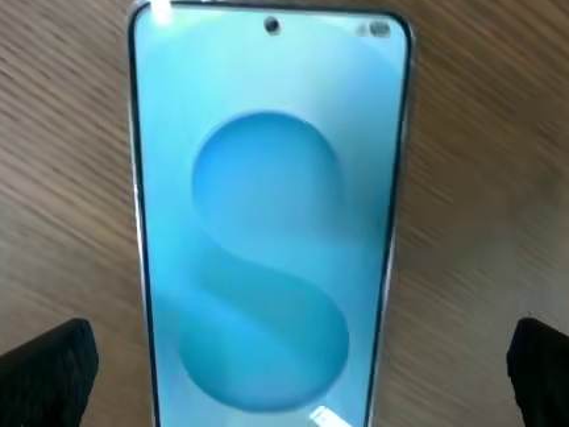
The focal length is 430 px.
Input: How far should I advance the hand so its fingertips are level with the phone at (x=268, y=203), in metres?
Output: 0.031
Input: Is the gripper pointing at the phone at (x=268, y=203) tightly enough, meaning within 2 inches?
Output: Yes.
